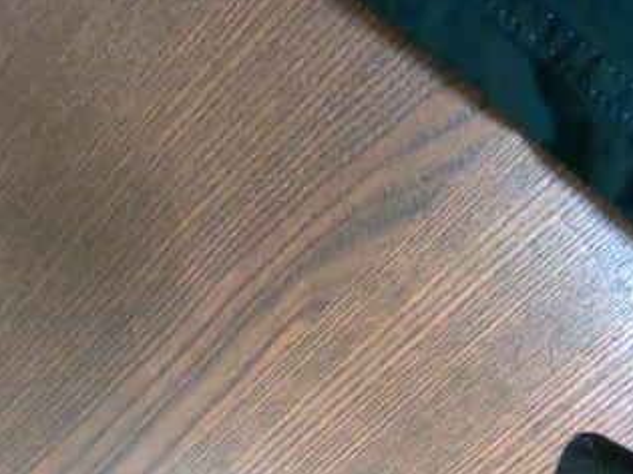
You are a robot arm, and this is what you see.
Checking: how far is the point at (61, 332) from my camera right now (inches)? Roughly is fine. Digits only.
8
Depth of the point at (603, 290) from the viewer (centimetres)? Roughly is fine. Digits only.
20
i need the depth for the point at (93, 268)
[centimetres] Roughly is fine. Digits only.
20
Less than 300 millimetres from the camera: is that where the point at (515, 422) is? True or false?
True
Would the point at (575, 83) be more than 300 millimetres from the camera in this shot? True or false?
False
